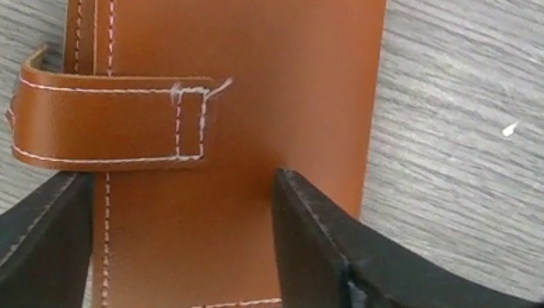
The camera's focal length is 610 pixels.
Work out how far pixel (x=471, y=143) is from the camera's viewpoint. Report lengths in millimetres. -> 174 millimetres
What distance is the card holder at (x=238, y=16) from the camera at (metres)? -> 0.135 metres
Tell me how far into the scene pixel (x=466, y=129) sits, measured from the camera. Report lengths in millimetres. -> 173 millimetres
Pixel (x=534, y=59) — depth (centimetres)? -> 17.0 centimetres
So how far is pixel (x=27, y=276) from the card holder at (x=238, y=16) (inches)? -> 3.0 inches
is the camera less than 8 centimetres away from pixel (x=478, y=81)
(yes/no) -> no
